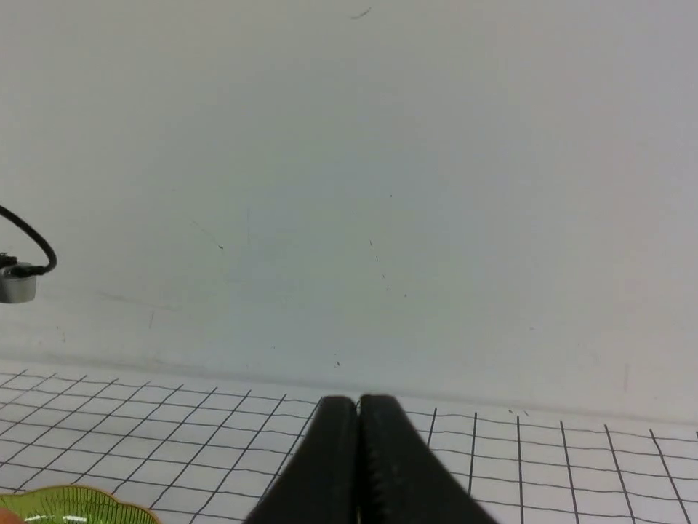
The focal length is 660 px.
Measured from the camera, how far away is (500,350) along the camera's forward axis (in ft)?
2.636

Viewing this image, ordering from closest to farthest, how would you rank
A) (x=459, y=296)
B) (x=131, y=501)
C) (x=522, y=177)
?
(x=131, y=501), (x=522, y=177), (x=459, y=296)

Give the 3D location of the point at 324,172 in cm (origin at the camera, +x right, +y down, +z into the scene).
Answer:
(-2.9, -10.6, 78.1)

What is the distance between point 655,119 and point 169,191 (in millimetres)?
562

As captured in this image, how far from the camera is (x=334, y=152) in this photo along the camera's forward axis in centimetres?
77.1

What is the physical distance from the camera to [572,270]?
75.4 centimetres

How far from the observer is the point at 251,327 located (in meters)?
0.870

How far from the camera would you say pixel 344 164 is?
774 mm

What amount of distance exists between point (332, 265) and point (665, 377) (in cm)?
40.9

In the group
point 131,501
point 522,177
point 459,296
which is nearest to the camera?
point 131,501

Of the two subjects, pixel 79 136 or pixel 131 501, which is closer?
pixel 131 501

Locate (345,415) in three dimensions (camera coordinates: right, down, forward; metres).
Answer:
(-0.001, 0.025, 0.105)

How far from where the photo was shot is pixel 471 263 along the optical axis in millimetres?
778

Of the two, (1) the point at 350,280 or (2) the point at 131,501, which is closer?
(2) the point at 131,501

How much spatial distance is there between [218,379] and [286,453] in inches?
8.85

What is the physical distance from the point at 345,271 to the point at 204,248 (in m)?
0.187

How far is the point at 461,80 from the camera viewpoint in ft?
2.354

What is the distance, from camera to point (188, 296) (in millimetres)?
875

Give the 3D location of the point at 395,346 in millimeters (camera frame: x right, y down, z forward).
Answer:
(58, 106, 833)

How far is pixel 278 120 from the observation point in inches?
30.52

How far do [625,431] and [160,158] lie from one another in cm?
64.6

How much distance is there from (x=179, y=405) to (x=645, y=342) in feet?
1.854
